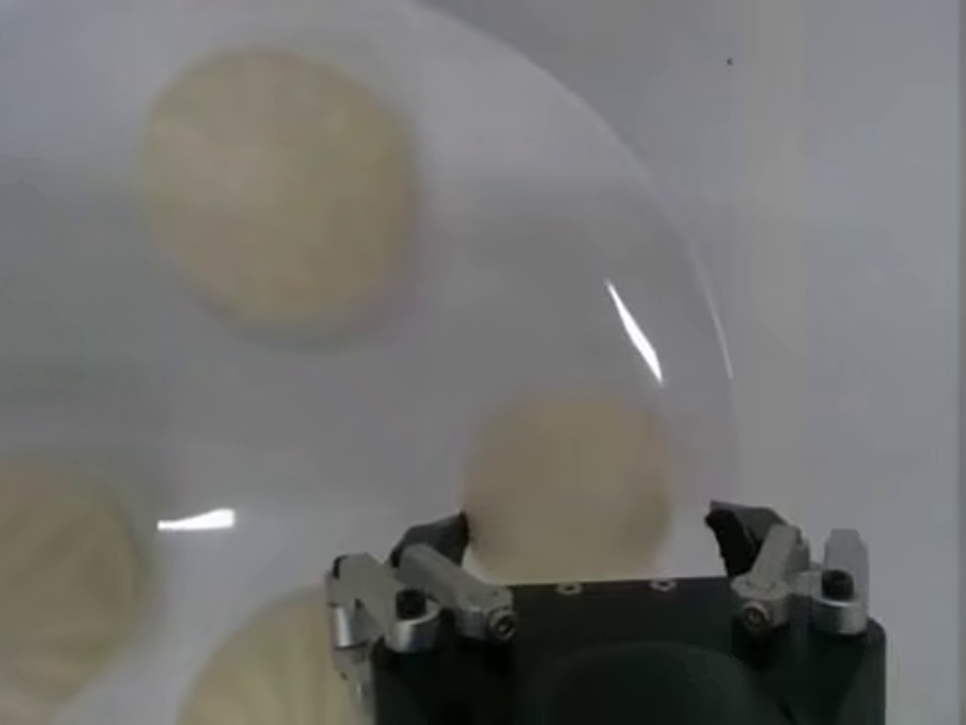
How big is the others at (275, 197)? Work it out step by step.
Real size ≈ 9.2 cm
Opposite edges: (250, 325), (304, 55)
Size in pixels = √((304 − 250)² + (325 − 55)²) = 275 px
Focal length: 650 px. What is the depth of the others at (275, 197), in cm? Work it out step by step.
Distance from the camera = focal length × real size ÷ size in pixels = 650 × 9.2 ÷ 275 = 21.7 cm
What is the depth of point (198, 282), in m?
0.212
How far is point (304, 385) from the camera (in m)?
0.225
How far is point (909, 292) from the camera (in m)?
0.348
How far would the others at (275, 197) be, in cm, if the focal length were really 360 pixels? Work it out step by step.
Distance from the camera = focal length × real size ÷ size in pixels = 360 × 9.2 ÷ 275 = 12.0 cm
